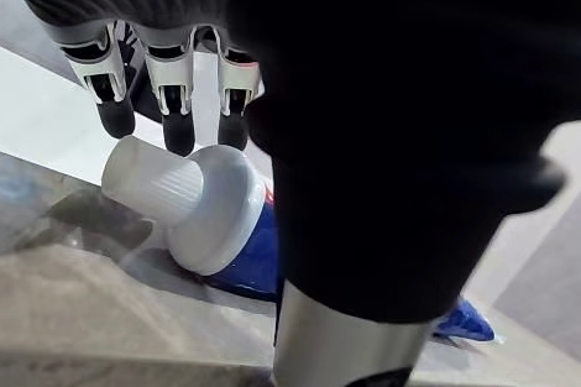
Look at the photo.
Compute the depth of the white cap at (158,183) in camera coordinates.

11.2 cm

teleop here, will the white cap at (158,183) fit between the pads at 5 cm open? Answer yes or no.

Yes

